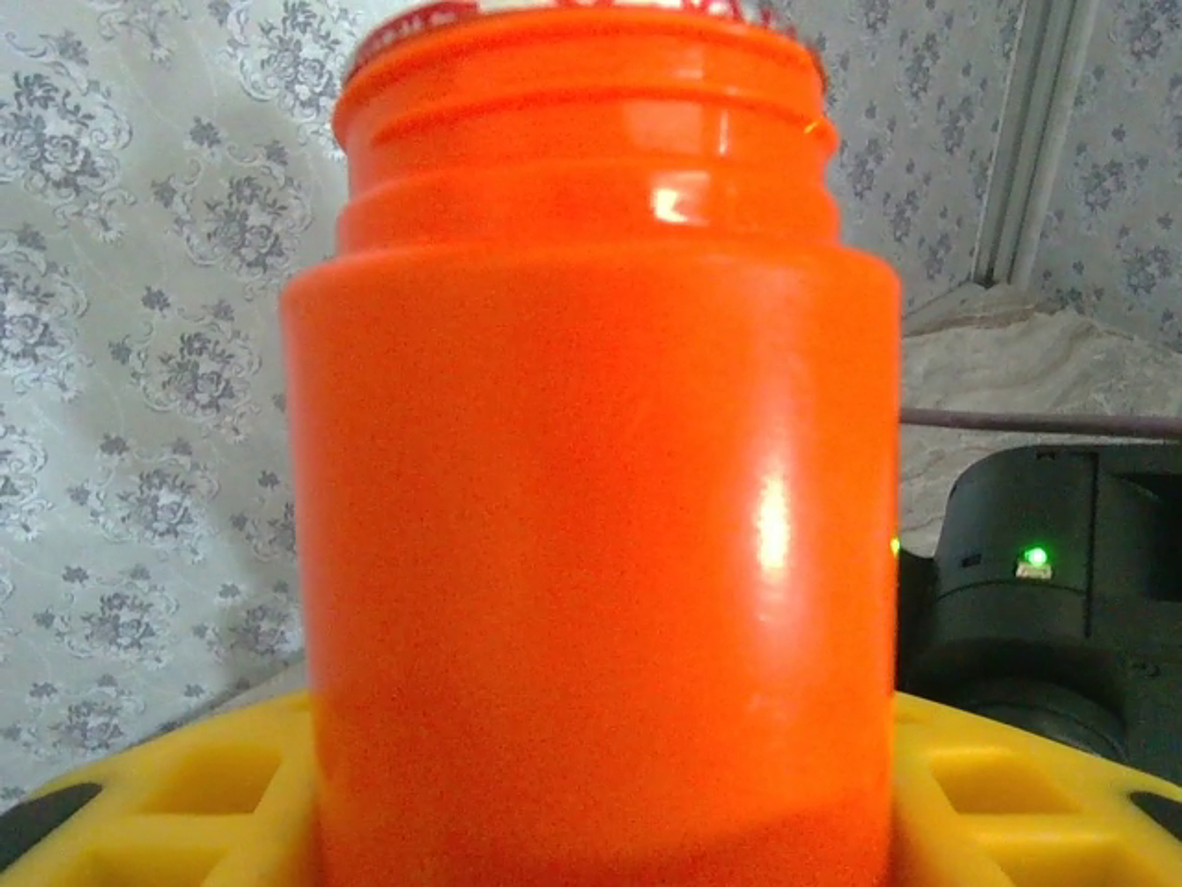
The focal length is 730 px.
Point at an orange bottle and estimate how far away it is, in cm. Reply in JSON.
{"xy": [591, 481], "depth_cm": 4.8}
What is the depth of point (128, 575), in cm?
43.4
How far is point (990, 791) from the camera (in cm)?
6.6
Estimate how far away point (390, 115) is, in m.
0.05
